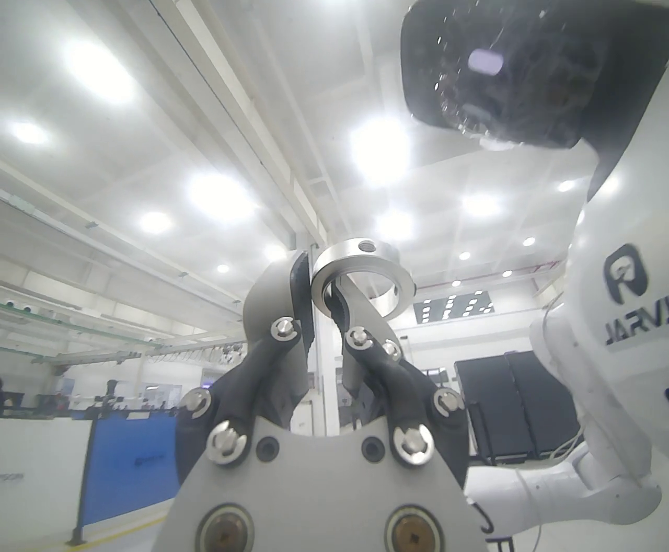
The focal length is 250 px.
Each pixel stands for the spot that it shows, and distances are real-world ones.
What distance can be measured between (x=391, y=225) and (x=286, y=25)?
3.901 meters

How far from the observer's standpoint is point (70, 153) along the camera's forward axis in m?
3.317

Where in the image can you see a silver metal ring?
[360, 277]

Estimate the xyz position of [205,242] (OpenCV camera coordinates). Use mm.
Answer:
(-2412, -671, 5022)

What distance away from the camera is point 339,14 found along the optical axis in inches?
117.97

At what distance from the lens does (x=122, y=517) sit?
2.386 metres

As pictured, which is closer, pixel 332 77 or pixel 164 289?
pixel 332 77

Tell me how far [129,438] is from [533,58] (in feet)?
13.006

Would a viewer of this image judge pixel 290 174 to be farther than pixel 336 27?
Yes

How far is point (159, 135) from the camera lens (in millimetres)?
3480

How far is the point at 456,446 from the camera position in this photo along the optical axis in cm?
6.2

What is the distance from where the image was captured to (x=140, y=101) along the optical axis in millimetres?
3132

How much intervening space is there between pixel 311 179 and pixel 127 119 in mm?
2971

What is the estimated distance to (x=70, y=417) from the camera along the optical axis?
7.691 feet

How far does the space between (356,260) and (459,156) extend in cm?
536.4

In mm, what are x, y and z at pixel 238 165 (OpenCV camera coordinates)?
(-1441, -1839, 4159)

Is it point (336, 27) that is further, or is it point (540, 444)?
point (540, 444)

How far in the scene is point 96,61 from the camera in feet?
8.804
